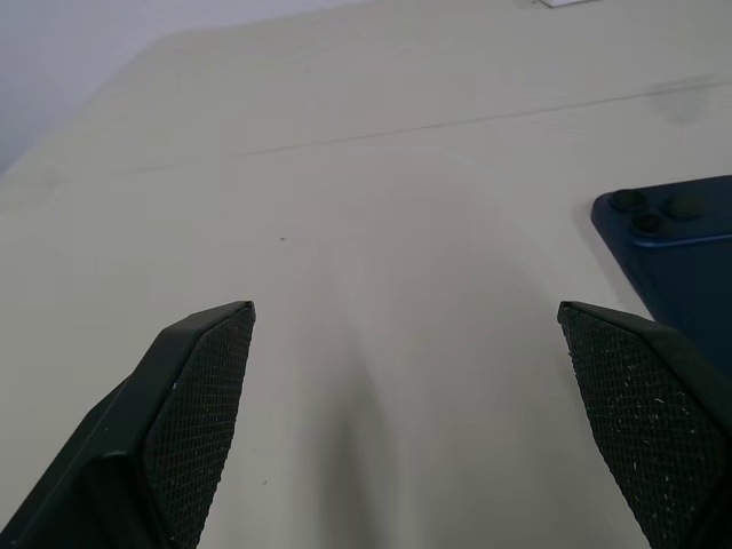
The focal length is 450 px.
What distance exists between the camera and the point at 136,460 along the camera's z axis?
5.5 centimetres

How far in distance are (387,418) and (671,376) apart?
9.8 centimetres

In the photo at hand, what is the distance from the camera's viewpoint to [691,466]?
0.06 m

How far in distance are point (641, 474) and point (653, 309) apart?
0.11 metres

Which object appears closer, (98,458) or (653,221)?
(98,458)

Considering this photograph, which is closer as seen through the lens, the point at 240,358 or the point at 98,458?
the point at 98,458

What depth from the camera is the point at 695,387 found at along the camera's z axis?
62 millimetres

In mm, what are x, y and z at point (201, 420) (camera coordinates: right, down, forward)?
(-26, 23, 72)

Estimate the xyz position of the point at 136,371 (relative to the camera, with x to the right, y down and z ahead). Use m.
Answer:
(-0.034, 0.014, 0.067)

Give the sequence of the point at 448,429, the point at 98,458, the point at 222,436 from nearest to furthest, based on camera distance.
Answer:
the point at 98,458 < the point at 222,436 < the point at 448,429

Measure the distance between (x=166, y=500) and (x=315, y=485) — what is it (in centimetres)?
8.5

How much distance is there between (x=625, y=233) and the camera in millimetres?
184

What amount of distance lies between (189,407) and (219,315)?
23 millimetres

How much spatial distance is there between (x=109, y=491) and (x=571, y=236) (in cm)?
19.4

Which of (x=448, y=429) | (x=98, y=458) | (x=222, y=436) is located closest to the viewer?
(x=98, y=458)

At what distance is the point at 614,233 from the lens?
18.8 centimetres

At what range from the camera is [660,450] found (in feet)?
0.22

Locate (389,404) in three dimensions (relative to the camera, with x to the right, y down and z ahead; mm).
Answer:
(8, 43, 153)

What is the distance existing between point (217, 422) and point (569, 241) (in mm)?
170

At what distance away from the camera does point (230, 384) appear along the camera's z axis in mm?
86

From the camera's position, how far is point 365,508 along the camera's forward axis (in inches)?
5.15

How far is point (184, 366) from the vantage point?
0.07m

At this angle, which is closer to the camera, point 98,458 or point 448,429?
point 98,458
